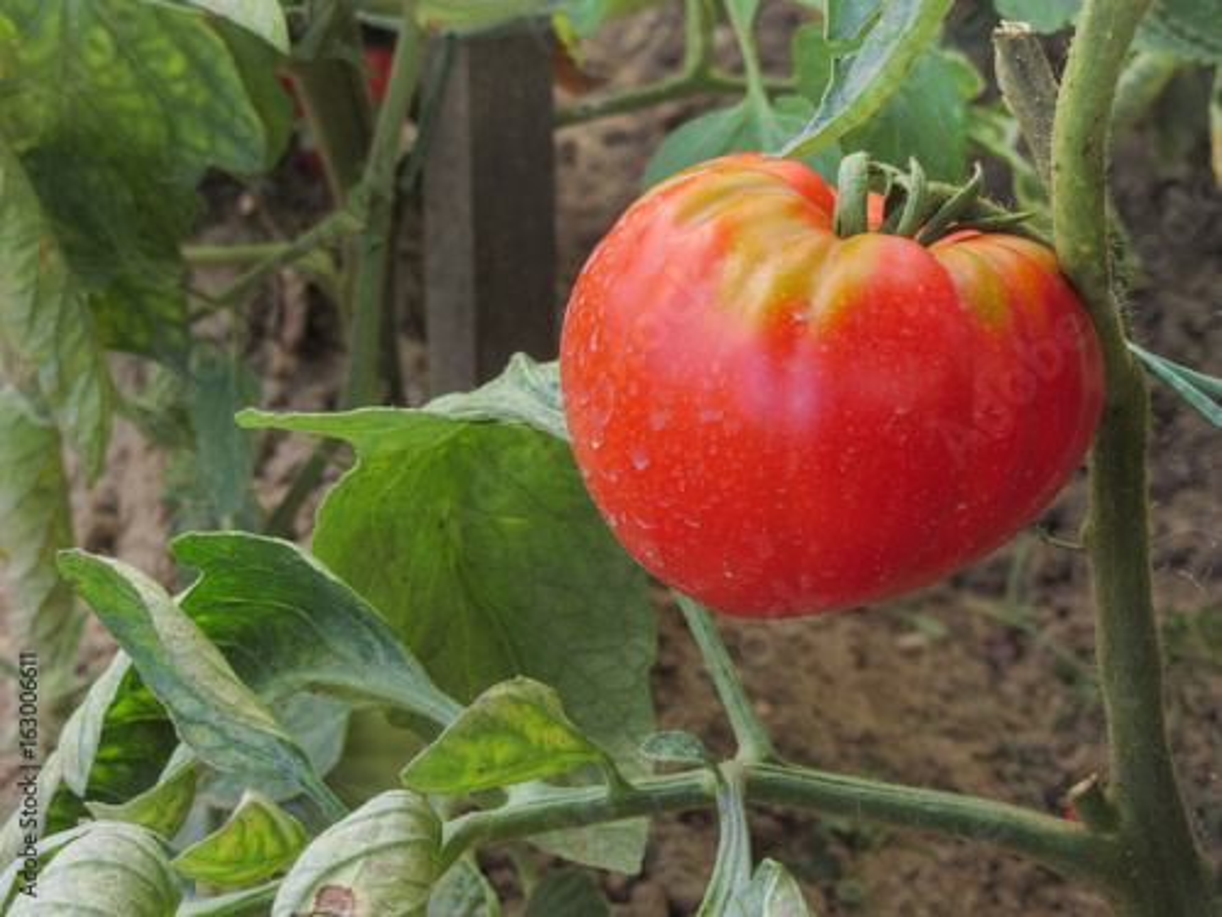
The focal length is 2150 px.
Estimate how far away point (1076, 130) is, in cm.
35.5
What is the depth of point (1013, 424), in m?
0.352
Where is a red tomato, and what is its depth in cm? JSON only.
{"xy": [815, 394], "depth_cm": 34.8}
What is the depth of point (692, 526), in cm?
36.2
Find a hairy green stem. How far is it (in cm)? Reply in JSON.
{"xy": [807, 798], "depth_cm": 41.1}
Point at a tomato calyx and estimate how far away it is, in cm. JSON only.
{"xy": [920, 204], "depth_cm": 36.7}
